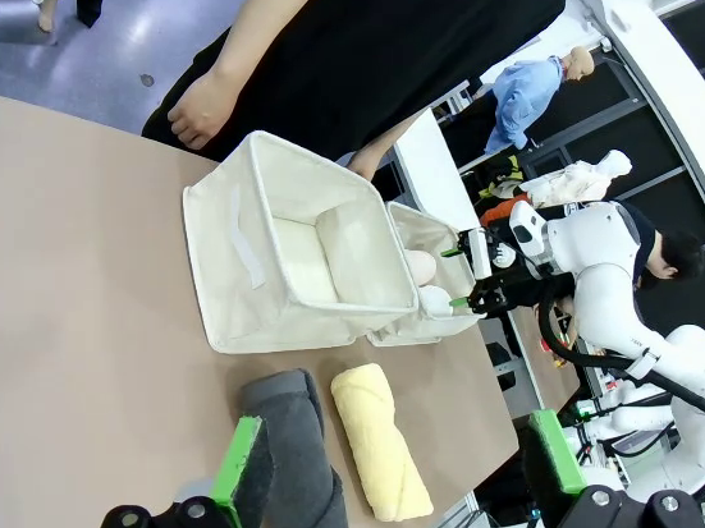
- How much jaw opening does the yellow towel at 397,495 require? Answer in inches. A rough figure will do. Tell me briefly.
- Something like 3 inches.
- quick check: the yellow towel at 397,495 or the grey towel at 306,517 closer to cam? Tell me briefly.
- the grey towel
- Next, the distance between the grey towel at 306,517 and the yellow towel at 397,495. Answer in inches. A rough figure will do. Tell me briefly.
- Somewhere around 7 inches.
